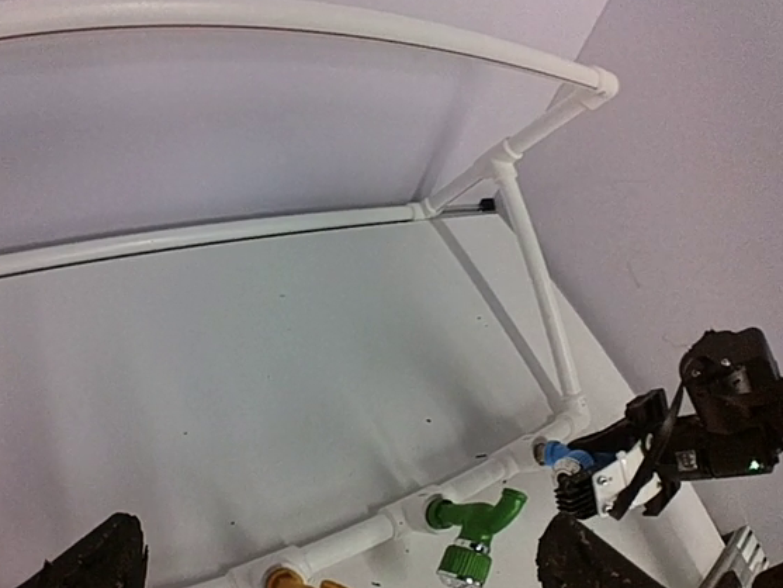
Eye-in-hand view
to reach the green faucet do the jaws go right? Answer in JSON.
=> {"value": true}
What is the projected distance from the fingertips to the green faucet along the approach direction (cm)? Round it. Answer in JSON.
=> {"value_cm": 13}
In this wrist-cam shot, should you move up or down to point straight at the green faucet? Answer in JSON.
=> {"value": "down"}
